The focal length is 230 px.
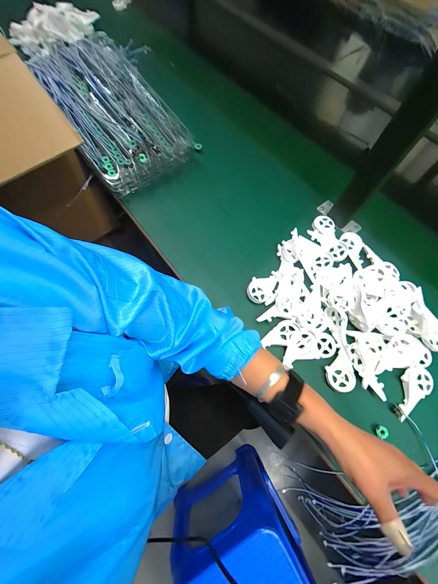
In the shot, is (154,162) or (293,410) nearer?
(293,410)

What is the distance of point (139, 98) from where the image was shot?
1.598ft

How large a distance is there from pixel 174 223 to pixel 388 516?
627mm

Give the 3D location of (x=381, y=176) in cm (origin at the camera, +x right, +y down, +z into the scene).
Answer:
(26.9, -19.1, 38.6)

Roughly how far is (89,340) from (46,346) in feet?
0.143

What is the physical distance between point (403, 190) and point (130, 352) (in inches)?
52.58

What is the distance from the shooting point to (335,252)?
0.479 m

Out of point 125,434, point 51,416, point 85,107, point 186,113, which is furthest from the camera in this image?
point 186,113

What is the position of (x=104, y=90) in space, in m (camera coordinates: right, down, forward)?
(-0.222, -0.390, 0.455)

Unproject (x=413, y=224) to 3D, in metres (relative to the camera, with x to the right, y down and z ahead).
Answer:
(0.433, -0.149, 0.516)

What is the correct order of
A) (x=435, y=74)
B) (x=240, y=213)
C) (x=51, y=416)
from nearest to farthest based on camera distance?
(x=51, y=416) < (x=435, y=74) < (x=240, y=213)

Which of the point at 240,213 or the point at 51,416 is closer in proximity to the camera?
the point at 51,416

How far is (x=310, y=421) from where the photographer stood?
0.277 meters

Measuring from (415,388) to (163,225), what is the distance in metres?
0.610

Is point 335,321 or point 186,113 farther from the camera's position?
point 186,113

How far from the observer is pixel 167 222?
59.1cm

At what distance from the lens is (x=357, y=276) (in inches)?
17.15

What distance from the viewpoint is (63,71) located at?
0.457 meters

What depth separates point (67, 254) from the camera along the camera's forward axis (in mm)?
194

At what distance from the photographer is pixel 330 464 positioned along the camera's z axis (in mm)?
357

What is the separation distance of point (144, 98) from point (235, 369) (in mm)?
570

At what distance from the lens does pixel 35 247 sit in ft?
0.589

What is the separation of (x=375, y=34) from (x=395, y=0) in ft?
0.616
